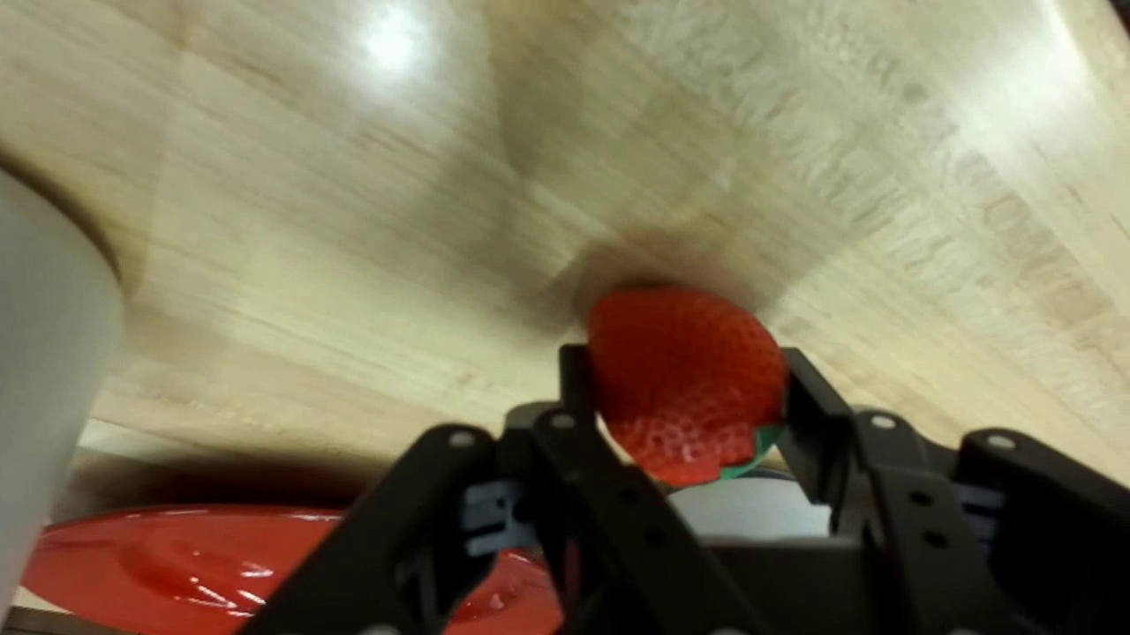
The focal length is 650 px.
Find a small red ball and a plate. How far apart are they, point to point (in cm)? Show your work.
Small red ball: at (681, 370), depth: about 14.0 cm
Plate: at (168, 564), depth: about 32.2 cm
Difference in the image plane: about 24.9 cm
Depth difference = 32.2 - 14.0 = 18.2 cm
Straight-line distance = sqrt(difference in the image plane^2 + depth difference^2) = sqrt(24.9^2 + 18.2^2) = 30.8 cm
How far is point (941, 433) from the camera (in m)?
0.22
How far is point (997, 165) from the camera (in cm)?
12.7
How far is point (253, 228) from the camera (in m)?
0.14
